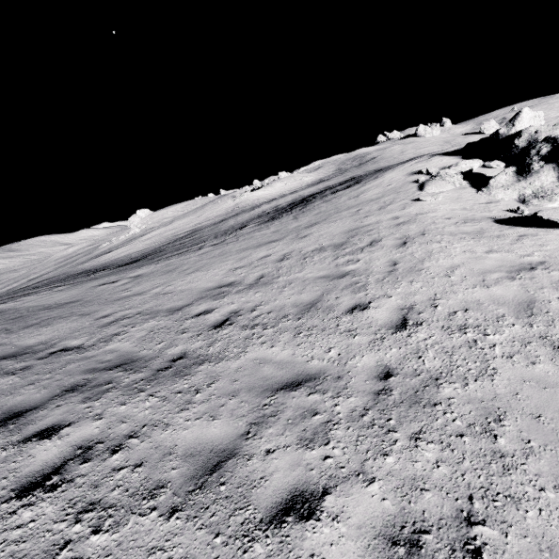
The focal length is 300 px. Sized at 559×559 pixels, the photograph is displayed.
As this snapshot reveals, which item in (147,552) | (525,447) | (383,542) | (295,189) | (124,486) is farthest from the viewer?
(295,189)

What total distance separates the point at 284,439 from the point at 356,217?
10916 mm

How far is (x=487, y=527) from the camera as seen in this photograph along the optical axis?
2.60m

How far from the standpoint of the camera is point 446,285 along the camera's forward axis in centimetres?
646

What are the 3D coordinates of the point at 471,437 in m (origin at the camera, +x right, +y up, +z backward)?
(2.17, -1.77, -3.40)

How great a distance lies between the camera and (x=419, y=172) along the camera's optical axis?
56.0 feet

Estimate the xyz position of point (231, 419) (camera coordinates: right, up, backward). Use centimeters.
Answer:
(-67, -198, -435)

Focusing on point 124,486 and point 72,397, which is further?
point 72,397

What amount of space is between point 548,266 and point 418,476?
19.7 feet

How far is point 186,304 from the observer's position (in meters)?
9.18

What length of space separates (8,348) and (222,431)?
868 cm

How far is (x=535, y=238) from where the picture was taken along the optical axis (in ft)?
26.1

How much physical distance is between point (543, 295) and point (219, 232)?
72.0ft

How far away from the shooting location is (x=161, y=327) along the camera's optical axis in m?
8.05

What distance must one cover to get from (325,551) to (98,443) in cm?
340

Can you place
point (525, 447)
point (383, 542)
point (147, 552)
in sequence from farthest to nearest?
point (525, 447)
point (147, 552)
point (383, 542)

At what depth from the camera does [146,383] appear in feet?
18.5

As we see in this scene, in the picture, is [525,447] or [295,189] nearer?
[525,447]

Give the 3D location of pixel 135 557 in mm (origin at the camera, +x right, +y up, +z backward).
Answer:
(-1332, -2564, -2875)

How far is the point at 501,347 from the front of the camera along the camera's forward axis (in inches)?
184

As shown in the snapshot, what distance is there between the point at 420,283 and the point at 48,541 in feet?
23.2

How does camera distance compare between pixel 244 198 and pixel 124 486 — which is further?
pixel 244 198

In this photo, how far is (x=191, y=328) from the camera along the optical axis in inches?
297
